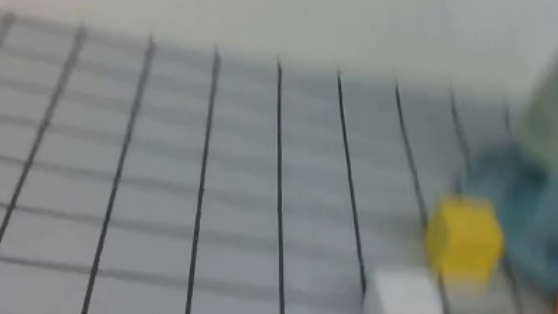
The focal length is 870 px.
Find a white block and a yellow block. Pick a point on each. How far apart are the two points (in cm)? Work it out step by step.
White block: pixel (403, 308), depth ≈ 46.2 cm
Yellow block: pixel (463, 239), depth ≈ 51.4 cm
Offset across the image ≈ 4.8 cm
Depth offset = 51.4 - 46.2 = 5.2 cm
Distance = √(offset across the image² + depth offset²) = √(4.8² + 5.2²) = 7.1 cm
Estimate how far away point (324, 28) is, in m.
0.655
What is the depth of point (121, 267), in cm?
45.7
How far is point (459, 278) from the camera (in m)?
0.529
